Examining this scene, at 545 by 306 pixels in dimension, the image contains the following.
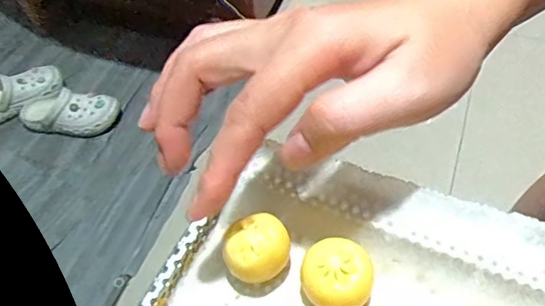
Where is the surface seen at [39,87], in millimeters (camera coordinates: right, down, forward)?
(-611, -175, 1376)

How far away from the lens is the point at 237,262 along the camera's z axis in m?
0.204

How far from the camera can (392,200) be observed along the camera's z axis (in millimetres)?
219

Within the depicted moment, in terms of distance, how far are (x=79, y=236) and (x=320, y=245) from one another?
1.069 meters

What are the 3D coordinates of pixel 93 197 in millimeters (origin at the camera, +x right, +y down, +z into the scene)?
(-416, 103, 1222)

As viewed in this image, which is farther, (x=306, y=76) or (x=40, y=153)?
(x=40, y=153)

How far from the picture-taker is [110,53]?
4.855 ft

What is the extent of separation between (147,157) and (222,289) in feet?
3.538

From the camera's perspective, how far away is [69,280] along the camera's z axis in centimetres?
112.5

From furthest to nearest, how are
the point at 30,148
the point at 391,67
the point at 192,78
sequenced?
the point at 30,148
the point at 192,78
the point at 391,67

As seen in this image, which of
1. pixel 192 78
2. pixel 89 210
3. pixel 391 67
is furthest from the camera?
pixel 89 210

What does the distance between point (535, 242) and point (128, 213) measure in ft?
3.550

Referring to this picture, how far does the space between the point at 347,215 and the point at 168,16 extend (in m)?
1.342

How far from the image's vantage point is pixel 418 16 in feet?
0.648

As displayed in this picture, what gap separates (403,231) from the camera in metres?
0.214

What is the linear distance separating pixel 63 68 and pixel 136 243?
58.7 cm

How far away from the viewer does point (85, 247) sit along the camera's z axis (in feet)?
3.789

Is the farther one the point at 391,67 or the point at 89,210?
the point at 89,210

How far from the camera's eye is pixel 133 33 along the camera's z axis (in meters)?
1.464

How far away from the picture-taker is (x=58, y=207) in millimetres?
1226

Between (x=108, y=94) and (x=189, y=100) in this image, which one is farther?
(x=108, y=94)

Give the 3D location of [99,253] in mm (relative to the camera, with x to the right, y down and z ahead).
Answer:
(-375, 219, 1147)

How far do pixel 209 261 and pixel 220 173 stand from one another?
55mm
